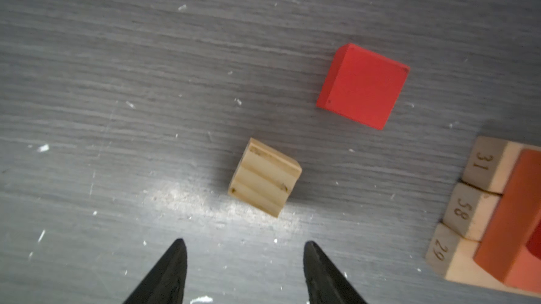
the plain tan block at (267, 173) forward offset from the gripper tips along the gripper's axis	22 millimetres
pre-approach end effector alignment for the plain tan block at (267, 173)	right: 11 millimetres; up: 24 millimetres
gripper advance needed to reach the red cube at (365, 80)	29 millimetres
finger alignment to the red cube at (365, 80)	right: 53 millimetres; up: 66 millimetres
